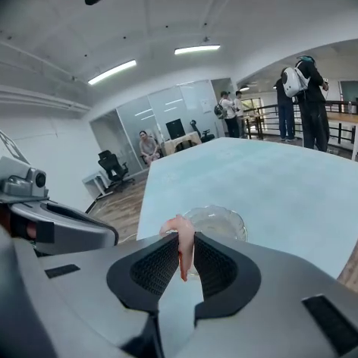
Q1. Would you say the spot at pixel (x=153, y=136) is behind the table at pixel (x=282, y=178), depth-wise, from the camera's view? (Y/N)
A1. Y.

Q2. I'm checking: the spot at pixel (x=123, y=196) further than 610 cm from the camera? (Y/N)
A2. N.

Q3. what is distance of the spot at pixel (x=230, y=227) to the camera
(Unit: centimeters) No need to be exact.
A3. 20

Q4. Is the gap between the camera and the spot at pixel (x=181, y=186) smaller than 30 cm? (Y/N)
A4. N.

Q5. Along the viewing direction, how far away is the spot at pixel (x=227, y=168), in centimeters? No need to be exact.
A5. 46

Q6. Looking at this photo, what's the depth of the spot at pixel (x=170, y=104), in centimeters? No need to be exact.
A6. 312

